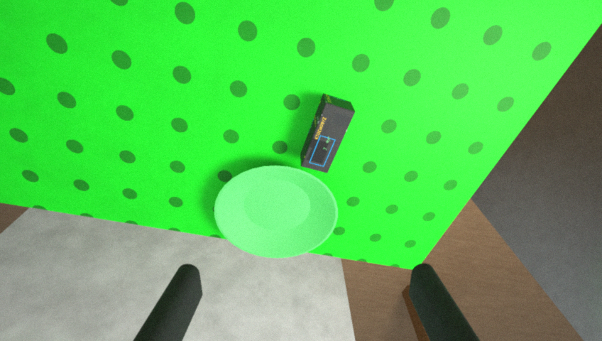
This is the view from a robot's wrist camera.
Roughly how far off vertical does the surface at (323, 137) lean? 90 deg.
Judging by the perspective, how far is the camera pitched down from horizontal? 56 deg.
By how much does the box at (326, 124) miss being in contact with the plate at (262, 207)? 0.7 centimeters.
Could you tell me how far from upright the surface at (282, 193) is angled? 90 deg.
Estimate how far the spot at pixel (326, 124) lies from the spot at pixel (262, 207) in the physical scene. 15.7 centimeters.
